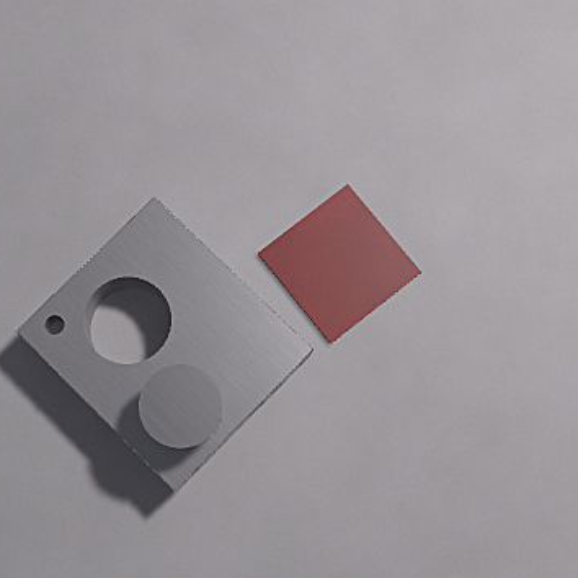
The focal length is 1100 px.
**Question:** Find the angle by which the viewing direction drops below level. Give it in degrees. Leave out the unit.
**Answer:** 79

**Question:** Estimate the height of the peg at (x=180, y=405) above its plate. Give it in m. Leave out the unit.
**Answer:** 0.023

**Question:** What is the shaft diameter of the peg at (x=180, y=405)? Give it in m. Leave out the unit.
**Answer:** 0.039

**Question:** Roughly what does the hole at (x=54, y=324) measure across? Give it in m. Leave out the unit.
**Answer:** 0.010

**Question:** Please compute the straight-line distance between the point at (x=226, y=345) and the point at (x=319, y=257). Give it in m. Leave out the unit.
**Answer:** 0.075

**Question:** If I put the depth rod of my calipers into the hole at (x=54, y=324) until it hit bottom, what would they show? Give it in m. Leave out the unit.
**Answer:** 0.015

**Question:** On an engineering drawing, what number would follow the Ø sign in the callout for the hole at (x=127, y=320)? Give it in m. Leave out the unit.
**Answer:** 0.043

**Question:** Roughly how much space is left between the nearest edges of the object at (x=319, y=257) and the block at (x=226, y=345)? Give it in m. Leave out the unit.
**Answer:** 0.013

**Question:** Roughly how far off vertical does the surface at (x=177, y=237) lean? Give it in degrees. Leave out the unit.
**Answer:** 90

